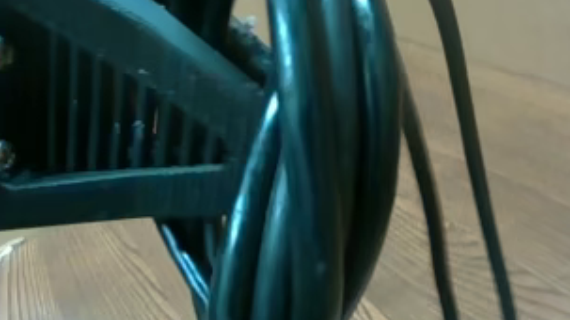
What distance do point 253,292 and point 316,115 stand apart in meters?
0.023

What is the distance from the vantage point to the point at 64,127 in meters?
0.120

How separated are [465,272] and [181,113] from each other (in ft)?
1.720

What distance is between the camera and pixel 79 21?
0.343 feet

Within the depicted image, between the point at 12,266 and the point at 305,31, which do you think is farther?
the point at 12,266

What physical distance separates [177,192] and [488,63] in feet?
2.722

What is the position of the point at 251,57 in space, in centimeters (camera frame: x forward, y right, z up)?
(11.4, -0.6, 1.9)

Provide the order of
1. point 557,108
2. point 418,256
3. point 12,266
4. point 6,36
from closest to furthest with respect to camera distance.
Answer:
point 6,36, point 418,256, point 557,108, point 12,266

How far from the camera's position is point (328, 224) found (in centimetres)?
7.0

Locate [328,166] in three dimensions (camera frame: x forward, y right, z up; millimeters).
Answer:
(69, 5, -1)

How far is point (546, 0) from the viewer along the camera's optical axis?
72.2 cm

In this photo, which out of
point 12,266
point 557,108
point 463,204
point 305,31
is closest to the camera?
point 305,31

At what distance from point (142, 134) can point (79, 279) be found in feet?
2.404

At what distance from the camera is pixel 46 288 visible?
0.797 metres

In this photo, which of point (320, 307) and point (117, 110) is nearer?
point (320, 307)

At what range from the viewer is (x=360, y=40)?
7.4 cm

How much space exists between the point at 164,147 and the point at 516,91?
762 mm

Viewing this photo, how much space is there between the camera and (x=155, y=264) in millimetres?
758

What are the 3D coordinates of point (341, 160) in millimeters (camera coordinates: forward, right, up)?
(71, 6, 0)

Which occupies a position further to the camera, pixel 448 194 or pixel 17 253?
pixel 17 253

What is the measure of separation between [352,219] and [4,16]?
7.4cm

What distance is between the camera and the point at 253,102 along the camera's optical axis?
104 millimetres

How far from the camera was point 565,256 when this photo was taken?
22.05 inches
